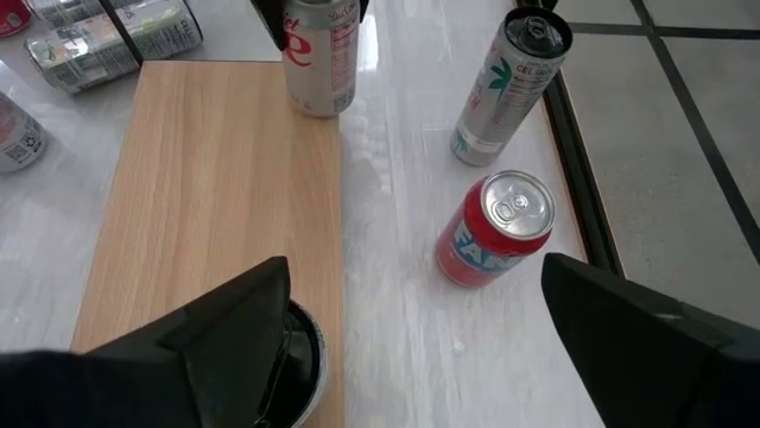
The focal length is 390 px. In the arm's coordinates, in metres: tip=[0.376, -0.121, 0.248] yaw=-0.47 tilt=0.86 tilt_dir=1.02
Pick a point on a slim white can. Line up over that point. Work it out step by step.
Slim white can: at (21, 134)
Spot straight below the gripper: (366, 375)
Gap right in the picture ≈ -0.322 m
Gap up in the picture ≈ 0.193 m
Picture right, in the arm's axes = (cos(yaw), sin(yaw)) = (cos(-0.47), sin(-0.47)) = (0.892, -0.453)
Picture up, in the arm's axes = (-sin(yaw), cos(yaw)) = (0.453, 0.892)
Move = gap right · picture right + gap up · picture up = -0.322 · (0.892, -0.453) + 0.193 · (0.453, 0.892) = (-0.200, 0.318) m
Goal = tip + move = (0.376, -0.121) + (-0.200, 0.318) = (0.176, 0.197) m
Distance to move = √((-0.200)² + 0.318²) = 0.376 m
Lined up to begin with (within 0.02 m)? 0.376 ≥ 0.02, so no
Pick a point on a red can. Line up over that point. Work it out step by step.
Red can: at (496, 231)
Spot straight below the gripper: (366, 375)
Gap right in the picture ≈ 0.080 m
Gap up in the picture ≈ 0.079 m
Picture right, in the arm's axes = (cos(yaw), sin(yaw)) = (cos(-0.47), sin(-0.47)) = (0.892, -0.453)
Picture up, in the arm's axes = (-sin(yaw), cos(yaw)) = (0.453, 0.892)
Move = gap right · picture right + gap up · picture up = 0.080 · (0.892, -0.453) + 0.079 · (0.453, 0.892) = (0.107, 0.034) m
Goal = tip + move = (0.376, -0.121) + (0.107, 0.034) = (0.483, -0.087) m
Distance to move = √(0.107² + 0.034²) = 0.112 m
Lined up to begin with (within 0.02 m)? 0.112 ≥ 0.02, so no
